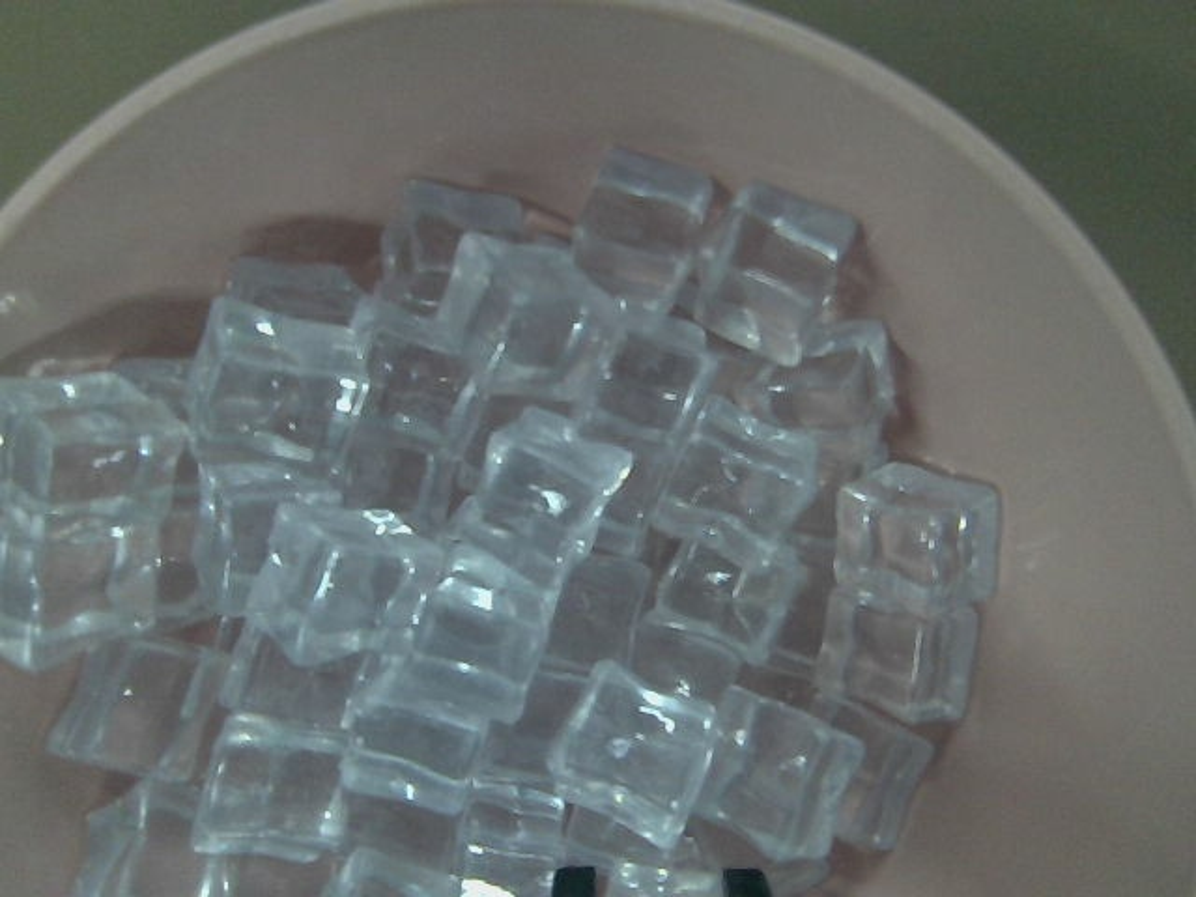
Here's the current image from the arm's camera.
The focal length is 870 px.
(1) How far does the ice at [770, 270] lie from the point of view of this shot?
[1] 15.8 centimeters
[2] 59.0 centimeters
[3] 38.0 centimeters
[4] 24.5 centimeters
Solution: [1]
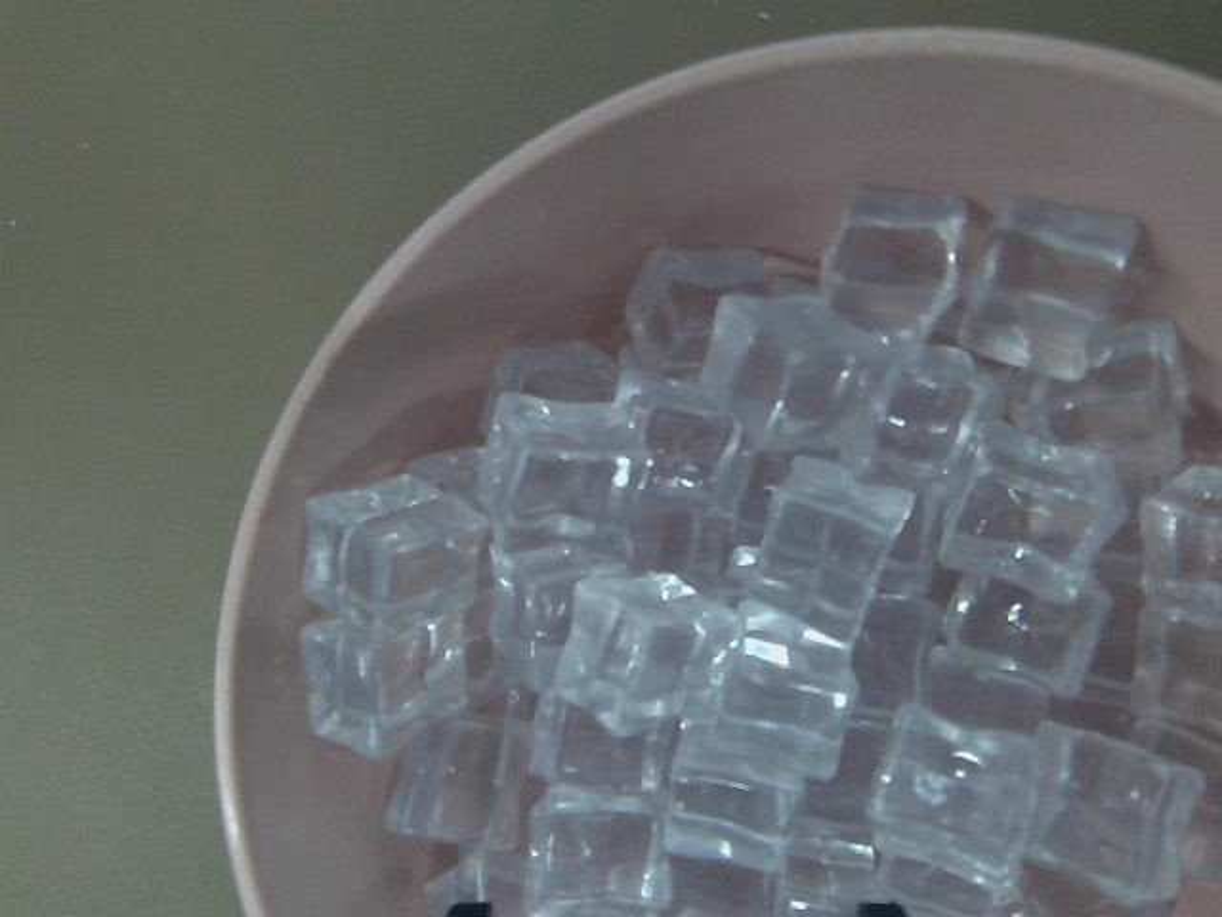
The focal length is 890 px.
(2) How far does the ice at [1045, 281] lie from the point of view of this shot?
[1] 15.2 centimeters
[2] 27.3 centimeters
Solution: [1]
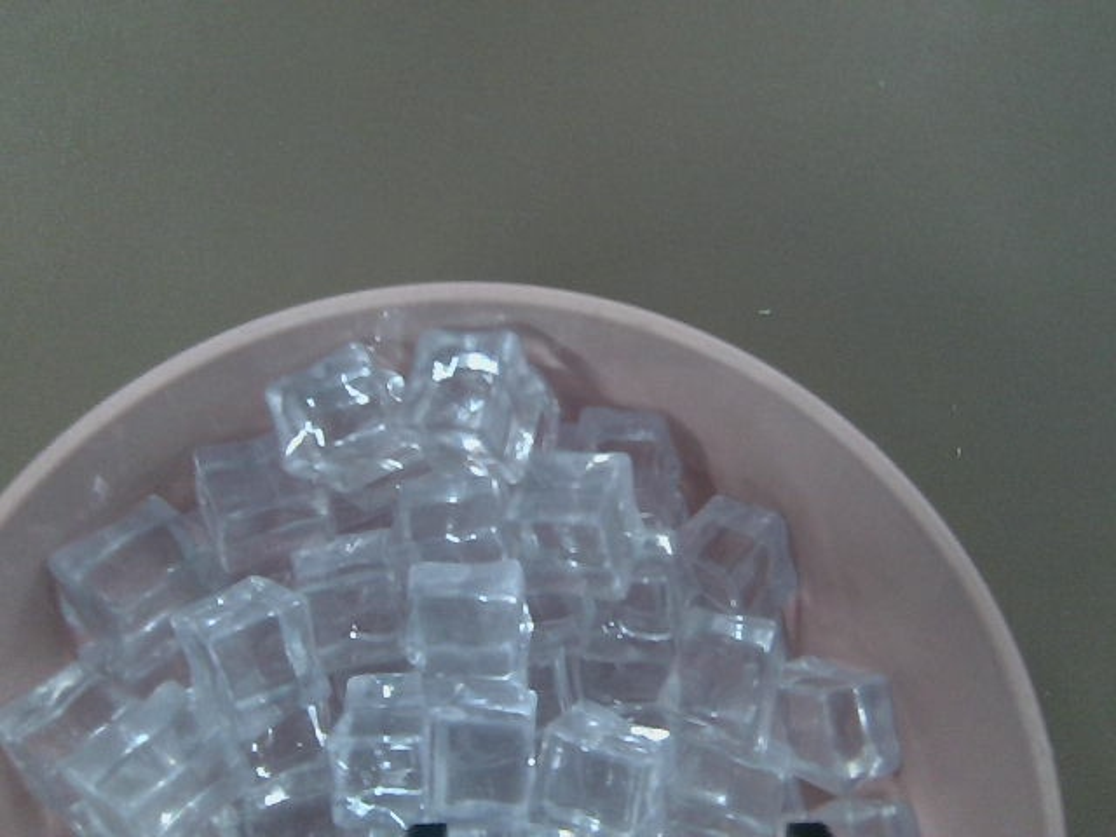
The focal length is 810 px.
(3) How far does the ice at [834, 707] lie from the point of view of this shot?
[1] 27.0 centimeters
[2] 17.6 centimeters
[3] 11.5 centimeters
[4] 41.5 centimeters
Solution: [2]
